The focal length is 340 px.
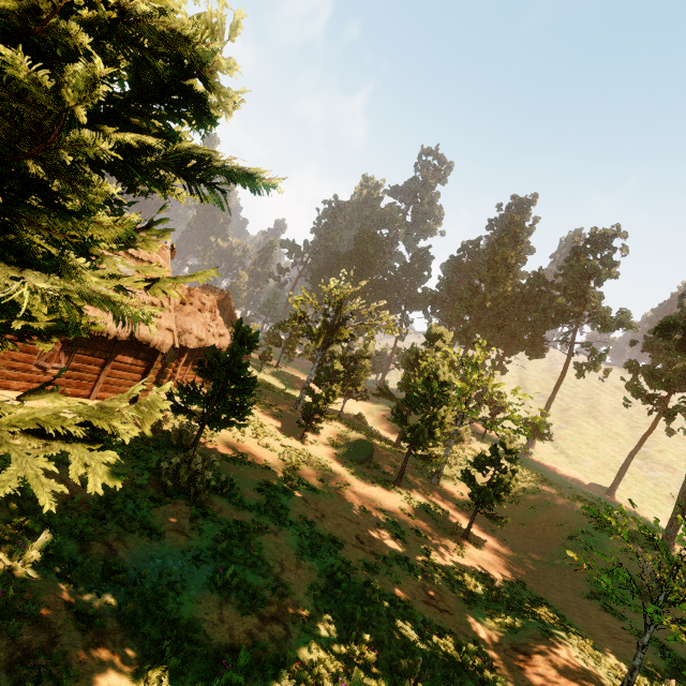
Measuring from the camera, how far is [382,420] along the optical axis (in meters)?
45.2

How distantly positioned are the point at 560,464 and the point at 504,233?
33.4 m

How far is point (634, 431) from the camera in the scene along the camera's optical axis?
5794cm

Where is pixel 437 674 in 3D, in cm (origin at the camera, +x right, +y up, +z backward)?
(239, -836, -865)

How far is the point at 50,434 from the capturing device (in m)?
4.34

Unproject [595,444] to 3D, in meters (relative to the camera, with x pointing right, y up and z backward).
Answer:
(37.33, -14.98, -50.72)

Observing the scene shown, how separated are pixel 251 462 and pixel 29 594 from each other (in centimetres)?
1159

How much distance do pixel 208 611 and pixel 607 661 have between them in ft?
42.2

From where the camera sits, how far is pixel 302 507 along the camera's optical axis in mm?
14547

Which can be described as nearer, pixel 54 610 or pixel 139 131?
pixel 139 131

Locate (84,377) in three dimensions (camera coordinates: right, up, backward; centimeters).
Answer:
(-1103, -148, -1461)

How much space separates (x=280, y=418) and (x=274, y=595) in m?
19.8

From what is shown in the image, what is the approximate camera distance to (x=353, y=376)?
38375 mm

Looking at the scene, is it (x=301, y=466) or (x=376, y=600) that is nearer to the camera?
(x=376, y=600)

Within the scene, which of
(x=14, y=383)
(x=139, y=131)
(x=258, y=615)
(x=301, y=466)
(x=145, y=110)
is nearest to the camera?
(x=145, y=110)

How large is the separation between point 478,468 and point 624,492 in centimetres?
3184

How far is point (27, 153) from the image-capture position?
1.90 m

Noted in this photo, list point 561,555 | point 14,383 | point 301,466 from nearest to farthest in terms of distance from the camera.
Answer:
point 14,383, point 301,466, point 561,555

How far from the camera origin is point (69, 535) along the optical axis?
310 inches

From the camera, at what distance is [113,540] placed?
328 inches

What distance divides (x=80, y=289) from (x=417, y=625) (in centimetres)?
1248

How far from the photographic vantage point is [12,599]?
533cm

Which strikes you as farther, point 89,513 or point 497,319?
point 497,319
